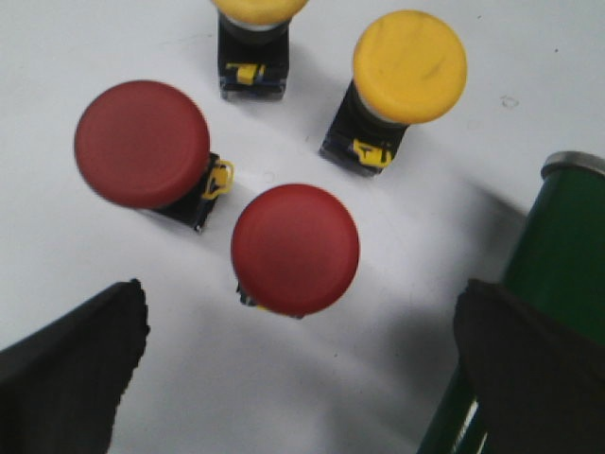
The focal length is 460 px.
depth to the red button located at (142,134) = 5.3 inches
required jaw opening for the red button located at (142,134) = 1.5 inches
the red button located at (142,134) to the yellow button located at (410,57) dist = 3.4 inches
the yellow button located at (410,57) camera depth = 5.9 inches
